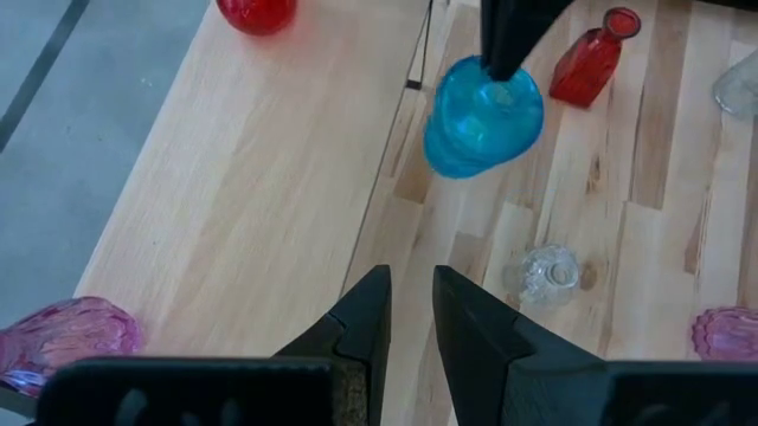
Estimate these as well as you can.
How far must I push the gripper forward so the fingertips line up with the pink vase located at (59, 343)? -> Roughly 8.7 cm ahead of the tips.
Operator check: the pink vase located at (59, 343) left or right of TCP? -> Hmm, left.
